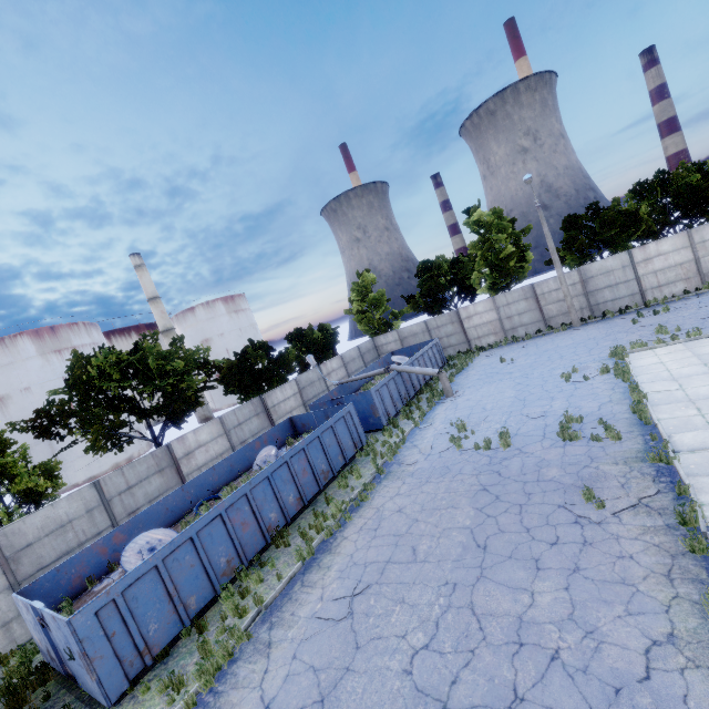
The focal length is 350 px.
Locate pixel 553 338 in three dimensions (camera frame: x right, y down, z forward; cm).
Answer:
(1330, -107, 2370)

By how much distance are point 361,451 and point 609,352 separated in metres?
12.4

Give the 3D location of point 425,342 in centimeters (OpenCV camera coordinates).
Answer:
(573, -93, 2844)

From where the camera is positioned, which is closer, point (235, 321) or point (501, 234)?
point (501, 234)

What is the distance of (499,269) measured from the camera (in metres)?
27.1

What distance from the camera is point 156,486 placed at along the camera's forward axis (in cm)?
1559

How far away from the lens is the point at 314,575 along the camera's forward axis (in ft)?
30.9

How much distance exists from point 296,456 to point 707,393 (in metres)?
13.4

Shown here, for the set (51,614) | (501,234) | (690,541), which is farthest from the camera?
(501,234)

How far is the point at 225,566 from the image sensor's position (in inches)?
400

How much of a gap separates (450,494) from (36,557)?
46.1 feet

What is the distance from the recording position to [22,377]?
36.5m

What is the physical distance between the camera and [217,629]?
8.80 meters

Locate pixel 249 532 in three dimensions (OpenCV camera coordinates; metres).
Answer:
(-3.26, 5.54, 11.05)

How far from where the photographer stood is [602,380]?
14438 millimetres

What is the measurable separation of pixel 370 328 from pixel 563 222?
18.2 metres

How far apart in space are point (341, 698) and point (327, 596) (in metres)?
2.48

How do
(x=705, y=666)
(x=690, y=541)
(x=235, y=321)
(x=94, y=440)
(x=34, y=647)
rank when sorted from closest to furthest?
(x=705, y=666)
(x=690, y=541)
(x=34, y=647)
(x=94, y=440)
(x=235, y=321)

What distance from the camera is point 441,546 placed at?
28.5 feet

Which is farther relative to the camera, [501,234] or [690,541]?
[501,234]

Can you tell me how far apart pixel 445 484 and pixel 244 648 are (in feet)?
22.3

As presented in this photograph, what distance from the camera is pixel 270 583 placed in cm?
979
